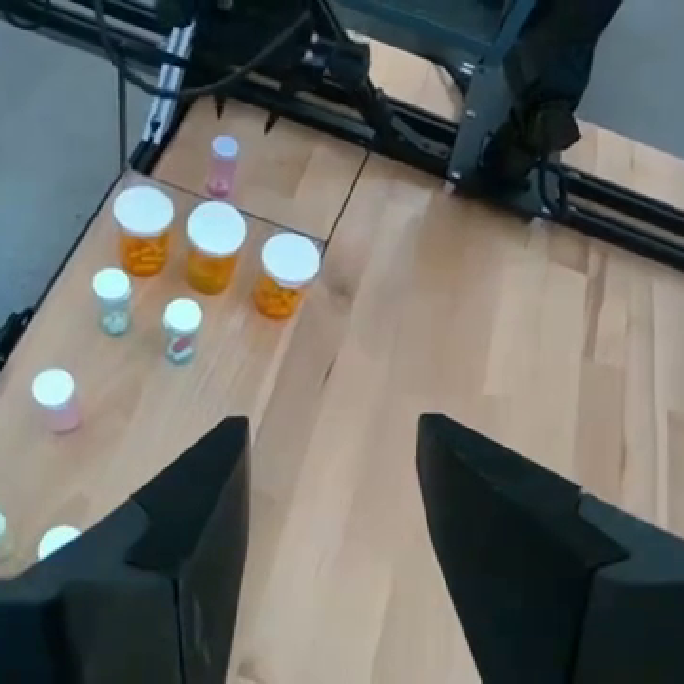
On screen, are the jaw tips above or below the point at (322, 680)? Above
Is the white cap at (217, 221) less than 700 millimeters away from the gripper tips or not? Yes
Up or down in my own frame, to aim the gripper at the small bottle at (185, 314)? Down
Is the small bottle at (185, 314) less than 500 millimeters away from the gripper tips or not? Yes
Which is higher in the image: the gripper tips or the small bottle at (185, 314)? The small bottle at (185, 314)
